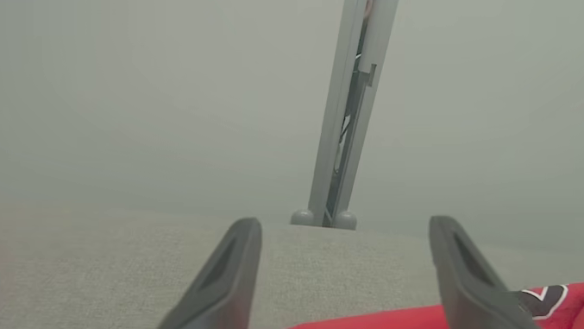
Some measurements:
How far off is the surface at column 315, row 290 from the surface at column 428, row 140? About 17.6 inches apart.
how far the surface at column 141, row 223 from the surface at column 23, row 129 Around 15.2 inches, point to point.
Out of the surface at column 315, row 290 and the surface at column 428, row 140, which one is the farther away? It would be the surface at column 428, row 140.
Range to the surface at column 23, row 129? About 26.8 inches.
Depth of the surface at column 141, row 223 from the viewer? That's 16.2 inches.
